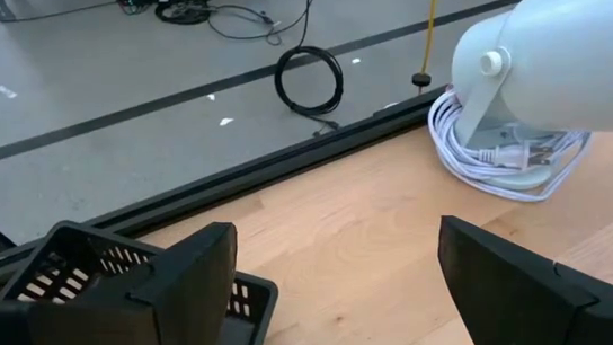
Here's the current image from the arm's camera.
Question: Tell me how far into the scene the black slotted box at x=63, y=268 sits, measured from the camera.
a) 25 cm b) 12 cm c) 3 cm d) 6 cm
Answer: a

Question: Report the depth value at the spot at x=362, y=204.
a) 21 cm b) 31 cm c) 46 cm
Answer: b

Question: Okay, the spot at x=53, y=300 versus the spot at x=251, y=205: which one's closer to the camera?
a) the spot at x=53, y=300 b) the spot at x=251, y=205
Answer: a

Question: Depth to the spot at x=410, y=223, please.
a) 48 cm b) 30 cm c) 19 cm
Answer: b

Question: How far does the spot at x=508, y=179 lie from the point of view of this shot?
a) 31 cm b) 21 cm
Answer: a

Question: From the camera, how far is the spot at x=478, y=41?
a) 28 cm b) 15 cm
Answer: a

